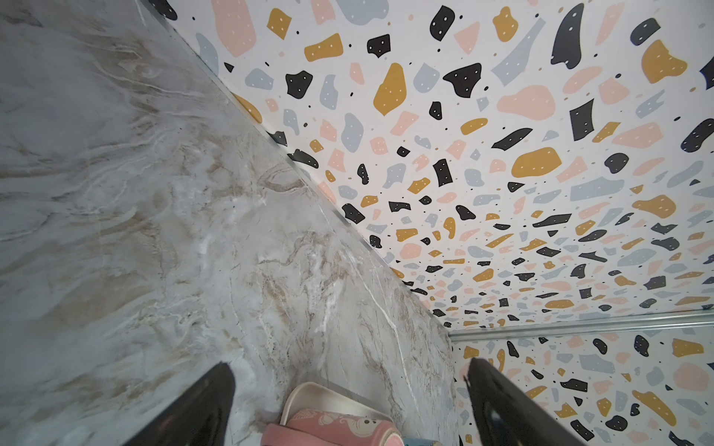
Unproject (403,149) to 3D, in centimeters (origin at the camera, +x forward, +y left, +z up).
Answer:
(40.6, -8.3, 12.8)

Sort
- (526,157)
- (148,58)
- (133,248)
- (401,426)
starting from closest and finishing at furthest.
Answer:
(133,248) < (148,58) < (526,157) < (401,426)

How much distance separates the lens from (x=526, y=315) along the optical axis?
771 mm

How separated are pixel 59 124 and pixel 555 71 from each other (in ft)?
1.626

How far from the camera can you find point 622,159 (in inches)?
14.64

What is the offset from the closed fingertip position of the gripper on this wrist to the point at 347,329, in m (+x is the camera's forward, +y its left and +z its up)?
(0.332, 0.008, -0.100)

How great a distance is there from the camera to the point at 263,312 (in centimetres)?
30.5

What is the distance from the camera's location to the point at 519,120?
0.348 m

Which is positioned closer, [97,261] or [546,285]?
[97,261]

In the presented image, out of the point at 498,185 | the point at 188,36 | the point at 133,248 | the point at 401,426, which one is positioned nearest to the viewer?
the point at 133,248

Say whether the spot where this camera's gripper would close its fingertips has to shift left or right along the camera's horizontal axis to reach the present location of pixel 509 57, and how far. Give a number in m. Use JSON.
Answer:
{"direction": "right", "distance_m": 0.186}

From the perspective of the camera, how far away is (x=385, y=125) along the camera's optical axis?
0.378 metres

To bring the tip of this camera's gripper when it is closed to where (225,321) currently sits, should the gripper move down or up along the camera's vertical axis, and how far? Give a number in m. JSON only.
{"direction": "down", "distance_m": 0.036}

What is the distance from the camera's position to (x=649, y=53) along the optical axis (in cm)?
27.7

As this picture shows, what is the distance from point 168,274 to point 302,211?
0.207 metres

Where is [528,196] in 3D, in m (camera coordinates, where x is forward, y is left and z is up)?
(0.442, -0.311, 0.063)

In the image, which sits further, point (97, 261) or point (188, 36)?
point (188, 36)

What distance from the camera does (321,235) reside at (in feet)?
1.413

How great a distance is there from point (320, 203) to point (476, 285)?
0.494 meters

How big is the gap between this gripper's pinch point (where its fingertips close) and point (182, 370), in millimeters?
210

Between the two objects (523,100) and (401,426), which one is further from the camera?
(401,426)

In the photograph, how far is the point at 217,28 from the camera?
12.21 inches

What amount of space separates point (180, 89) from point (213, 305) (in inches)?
9.17

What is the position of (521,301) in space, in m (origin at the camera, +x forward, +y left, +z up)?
(0.710, -0.481, -0.177)

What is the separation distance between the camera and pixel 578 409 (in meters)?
0.679

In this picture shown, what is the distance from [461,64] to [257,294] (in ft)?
1.186

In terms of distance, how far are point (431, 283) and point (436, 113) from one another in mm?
468
